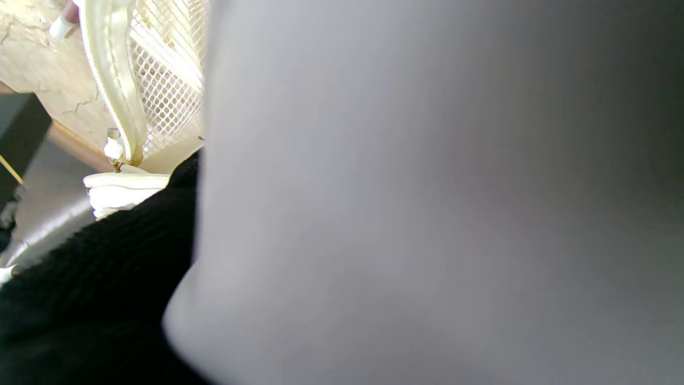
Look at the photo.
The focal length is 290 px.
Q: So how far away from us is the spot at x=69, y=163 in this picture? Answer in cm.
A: 51.8
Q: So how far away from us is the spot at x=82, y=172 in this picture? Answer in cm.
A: 51.6
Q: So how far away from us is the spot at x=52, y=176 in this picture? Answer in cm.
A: 49.6
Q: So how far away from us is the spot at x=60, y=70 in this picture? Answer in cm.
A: 42.4
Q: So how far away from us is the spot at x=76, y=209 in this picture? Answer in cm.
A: 47.3
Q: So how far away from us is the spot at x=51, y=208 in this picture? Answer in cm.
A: 46.3
